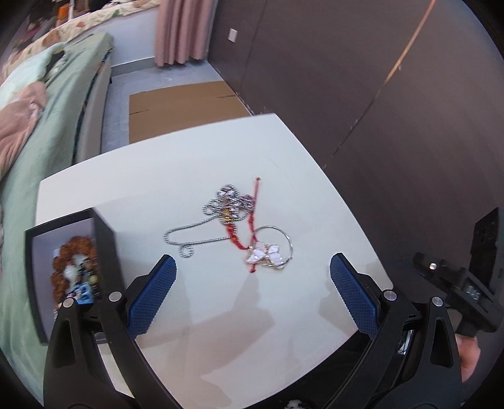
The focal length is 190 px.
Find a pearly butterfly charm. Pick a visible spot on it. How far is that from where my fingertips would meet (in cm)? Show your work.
Where the fingertips would meet: pixel (251, 252), depth ≈ 13.1 cm
Pearly butterfly charm: pixel (263, 253), depth ≈ 21.0 cm
Ahead = object depth - fingertip depth = 21.0 - 13.1 = 7.9 cm
Right of the fingertips ≈ 1.3 cm
Down from the fingertips ≈ 2.3 cm
Distance = sqrt(ahead^2 + right^2 + down^2) = sqrt(7.9^2 + 1.3^2 + 2.3^2) = 8.3 cm
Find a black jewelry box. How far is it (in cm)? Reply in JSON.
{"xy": [102, 235], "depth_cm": 13.7}
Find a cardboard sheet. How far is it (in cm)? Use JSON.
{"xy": [161, 111], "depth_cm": 92.4}
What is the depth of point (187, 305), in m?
0.165
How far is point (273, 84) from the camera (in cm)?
81.1
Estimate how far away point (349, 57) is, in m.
0.442
